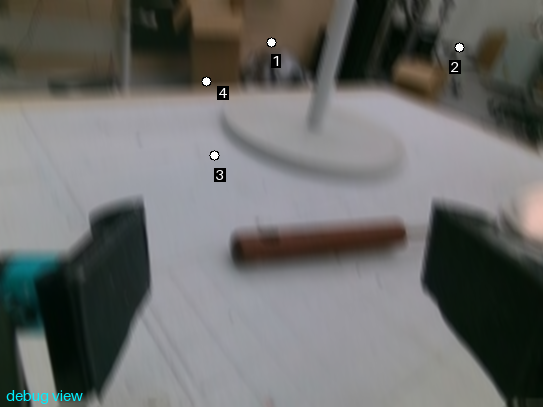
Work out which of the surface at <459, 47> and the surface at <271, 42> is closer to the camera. the surface at <271, 42>
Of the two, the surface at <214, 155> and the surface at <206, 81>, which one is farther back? the surface at <206, 81>
